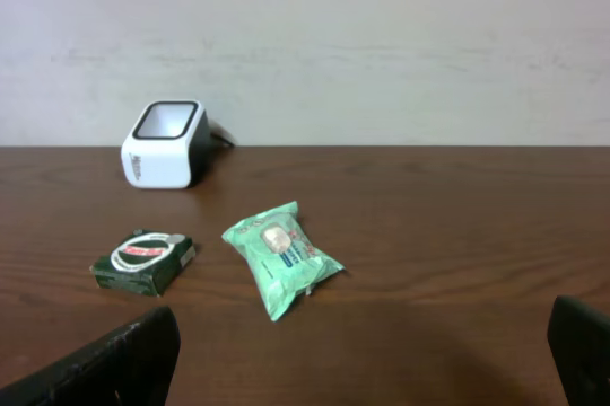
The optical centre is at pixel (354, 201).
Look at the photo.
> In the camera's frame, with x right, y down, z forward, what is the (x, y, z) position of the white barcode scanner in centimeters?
(-23.7, -6.9, 46.0)
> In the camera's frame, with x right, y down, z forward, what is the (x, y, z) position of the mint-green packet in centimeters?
(-5.7, 5.4, 31.4)
